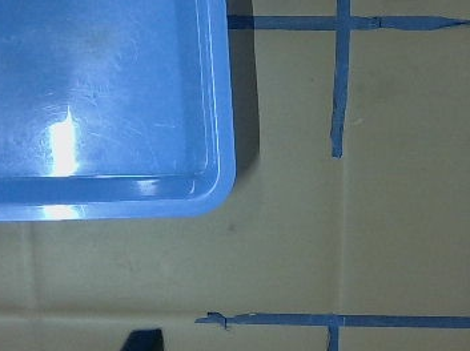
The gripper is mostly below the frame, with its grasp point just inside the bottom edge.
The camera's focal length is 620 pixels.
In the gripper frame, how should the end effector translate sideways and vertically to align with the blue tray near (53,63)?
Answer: left 19.9 centimeters; up 6.4 centimeters
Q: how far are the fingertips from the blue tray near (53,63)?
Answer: 37.4 centimeters
